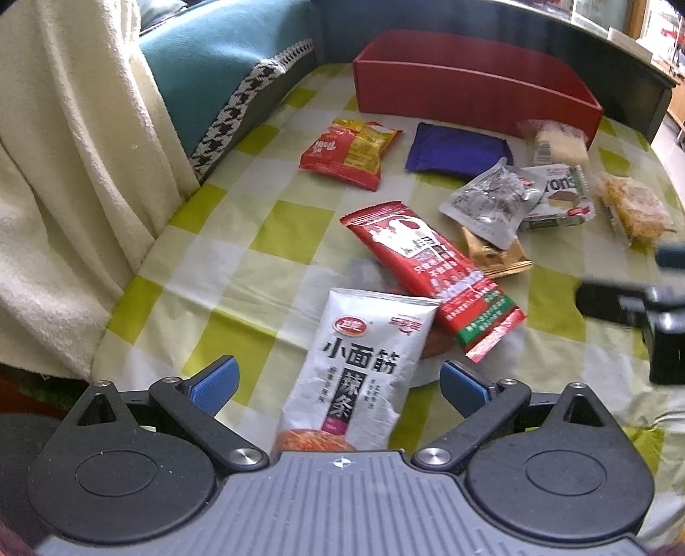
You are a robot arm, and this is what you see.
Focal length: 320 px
The red-yellow packet at (349,151) is how far from the camera in m?
about 0.278 m

What distance separates the surface at (549,189) from the camera in m?
about 0.225 m

how far past the white noodle-snack packet at (363,372) is the surface at (287,214), depth-wise
In m, please.
about 0.092 m

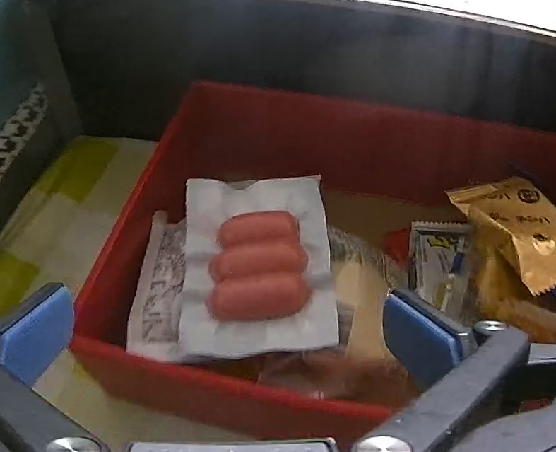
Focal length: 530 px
The surface at (76,375) is how far from the camera in m?
about 0.276 m

What distance separates the red box at (374,135) from the camera in m?
about 0.315 m

how far past the gold packet at (515,233) is the surface at (530,123), depth-wise
In m, please.
about 0.058 m

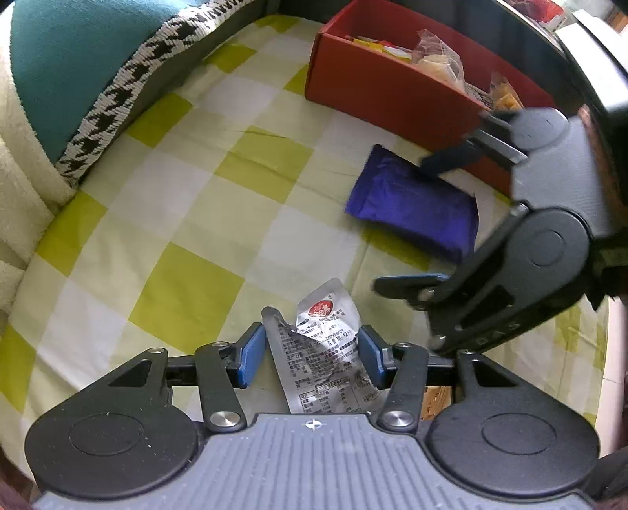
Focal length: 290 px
The checked cloth at (188,219) is how far from the camera in m?
about 0.179 m

What distance separates the crinkled silver packet at (320,357) from the camera in m?
about 0.142 m

